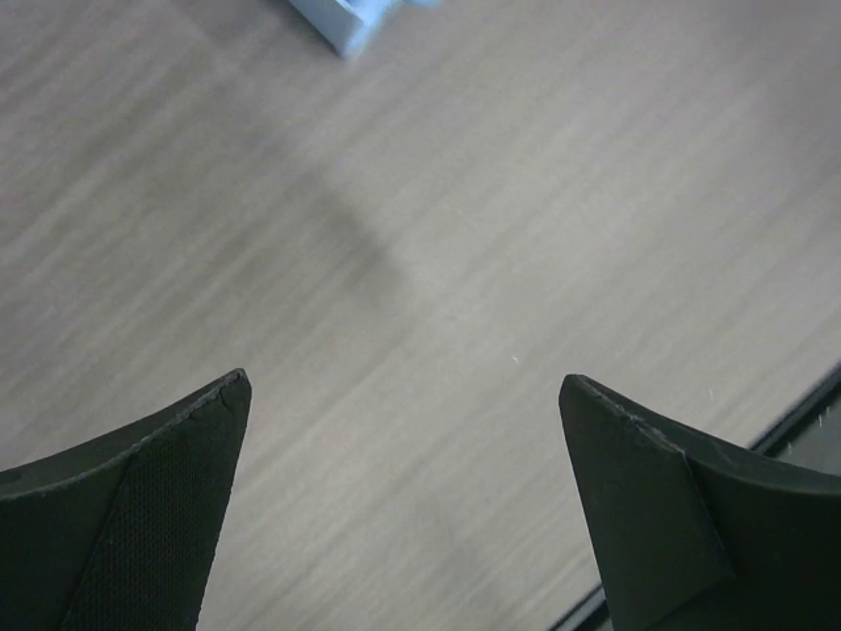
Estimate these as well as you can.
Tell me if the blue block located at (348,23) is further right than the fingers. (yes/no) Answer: no
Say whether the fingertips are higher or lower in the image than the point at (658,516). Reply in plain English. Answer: The fingertips are higher in the image.
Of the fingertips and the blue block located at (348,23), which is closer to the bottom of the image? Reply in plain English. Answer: The fingertips are closer to the bottom edge than the blue block located at (348,23).
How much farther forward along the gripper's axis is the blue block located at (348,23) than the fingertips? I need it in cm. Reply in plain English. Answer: Moving straight along its axis, the tool tip reaches the level of the blue block located at (348,23) after 13.4 cm.
